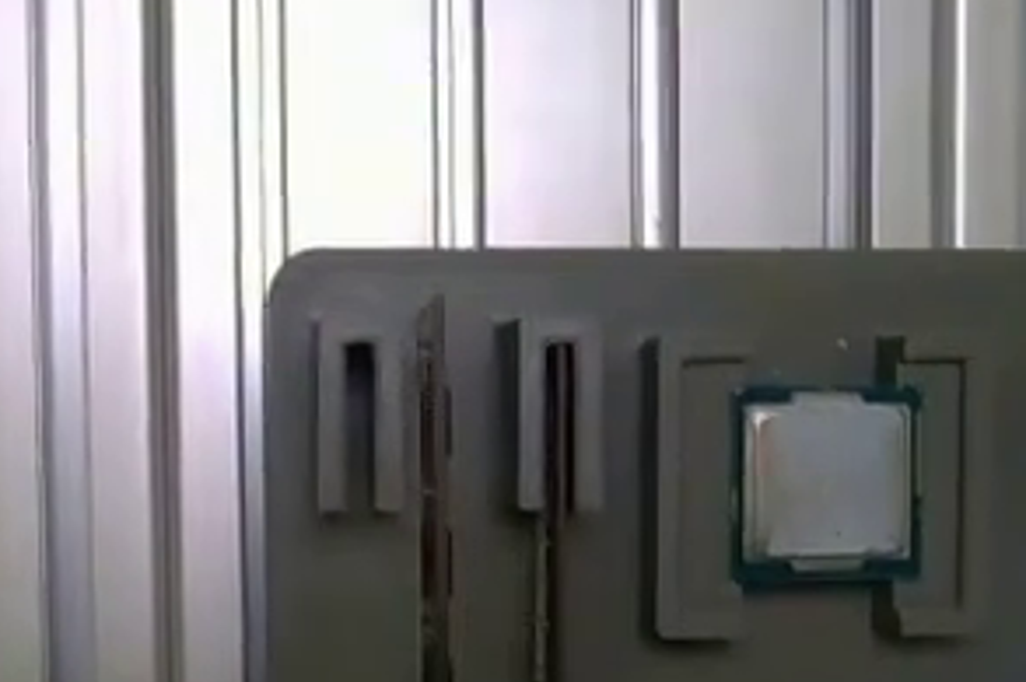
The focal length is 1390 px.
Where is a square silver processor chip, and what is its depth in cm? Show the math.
Position in the image: (828, 456)
Opposite edges: (828, 389), (828, 575)
Span in pixels = 575 − 389 = 186 px
True span ≈ 3.5 cm
Depth = focal length × true span ÷ span in pixels = 1390 × 3.5 ÷ 186 = 26.2 cm
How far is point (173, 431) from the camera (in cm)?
27.4
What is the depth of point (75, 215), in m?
0.271
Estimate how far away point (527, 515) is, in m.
0.265
